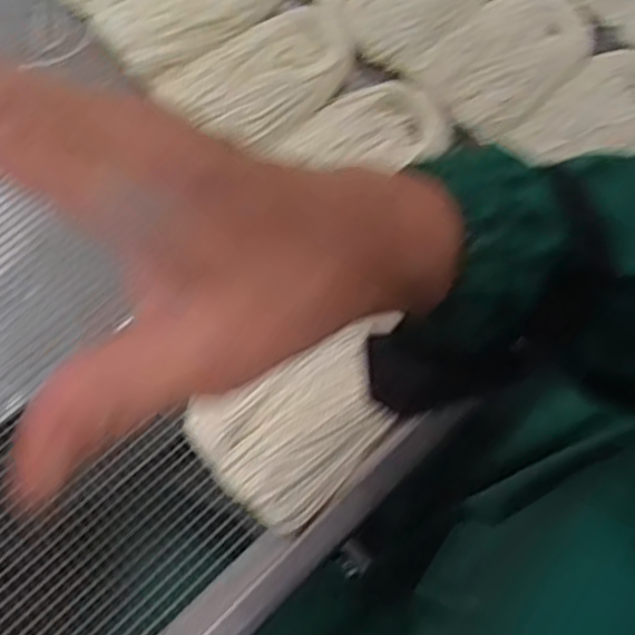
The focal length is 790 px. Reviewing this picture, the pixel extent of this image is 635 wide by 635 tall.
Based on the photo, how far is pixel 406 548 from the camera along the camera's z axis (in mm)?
517

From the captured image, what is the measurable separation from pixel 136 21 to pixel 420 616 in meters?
0.432

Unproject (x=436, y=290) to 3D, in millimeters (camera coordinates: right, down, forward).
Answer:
(35, -9, 243)

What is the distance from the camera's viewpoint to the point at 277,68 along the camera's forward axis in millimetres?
552

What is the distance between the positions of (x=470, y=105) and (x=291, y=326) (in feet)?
1.310

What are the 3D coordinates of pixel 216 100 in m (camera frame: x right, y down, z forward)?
(-0.071, -0.153, 0.537)

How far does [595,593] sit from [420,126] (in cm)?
34.9

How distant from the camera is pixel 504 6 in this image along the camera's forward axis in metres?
0.603

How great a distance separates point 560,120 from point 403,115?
0.113 m

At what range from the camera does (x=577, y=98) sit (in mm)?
583

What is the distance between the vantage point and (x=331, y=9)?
1.861 ft

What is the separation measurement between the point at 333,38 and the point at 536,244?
1.189 feet

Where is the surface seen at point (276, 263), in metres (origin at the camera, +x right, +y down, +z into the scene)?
(-0.011, -0.014, 0.206)

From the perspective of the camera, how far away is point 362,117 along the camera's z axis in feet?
1.808

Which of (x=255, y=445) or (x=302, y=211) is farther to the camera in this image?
(x=255, y=445)

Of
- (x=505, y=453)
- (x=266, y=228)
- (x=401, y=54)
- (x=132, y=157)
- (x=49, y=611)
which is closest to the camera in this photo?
(x=132, y=157)

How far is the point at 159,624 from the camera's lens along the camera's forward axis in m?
0.446

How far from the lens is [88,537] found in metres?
0.450

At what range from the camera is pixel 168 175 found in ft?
0.615

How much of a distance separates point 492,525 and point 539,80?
329mm

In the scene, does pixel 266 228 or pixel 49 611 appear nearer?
pixel 266 228

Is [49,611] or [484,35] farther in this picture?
[484,35]

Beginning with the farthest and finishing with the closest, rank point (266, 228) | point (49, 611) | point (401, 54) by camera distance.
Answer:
point (401, 54)
point (49, 611)
point (266, 228)
